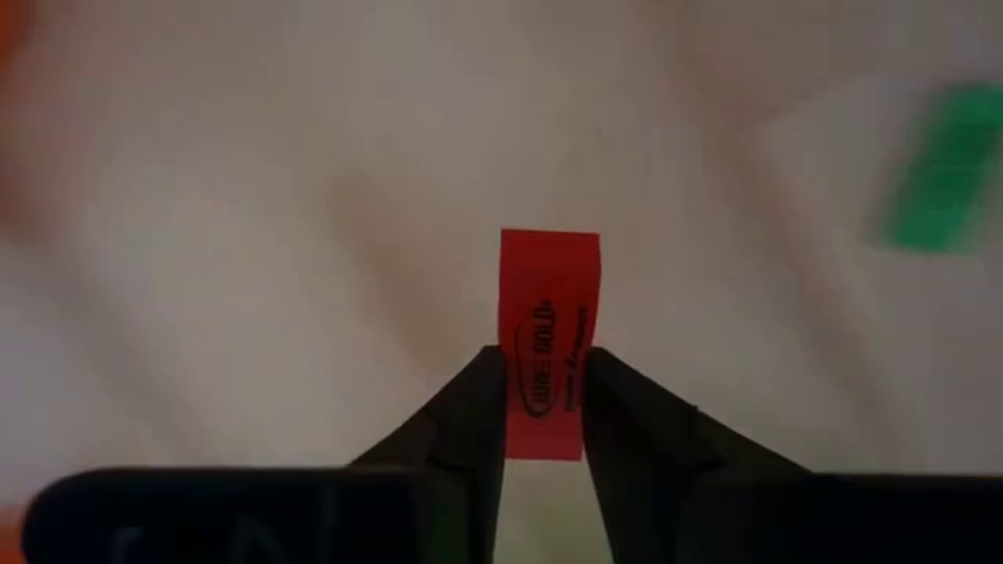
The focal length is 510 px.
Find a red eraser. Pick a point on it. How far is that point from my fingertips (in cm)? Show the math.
Where the fingertips would meet: pixel (552, 375), depth ≈ 11.0 cm
Red eraser: pixel (547, 314), depth ≈ 9.5 cm
Ahead = object depth - fingertip depth = 9.5 - 11.0 = -1.5 cm
Right of the fingertips ≈ -0.2 cm
Down from the fingertips ≈ -1.4 cm
Straight-line distance = √(ahead² + right² + down²) = √((-1.5)² + (-0.2)² + (-1.4)²) = 2.1 cm
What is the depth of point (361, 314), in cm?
19.5
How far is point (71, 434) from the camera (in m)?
0.234
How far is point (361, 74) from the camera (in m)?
0.171
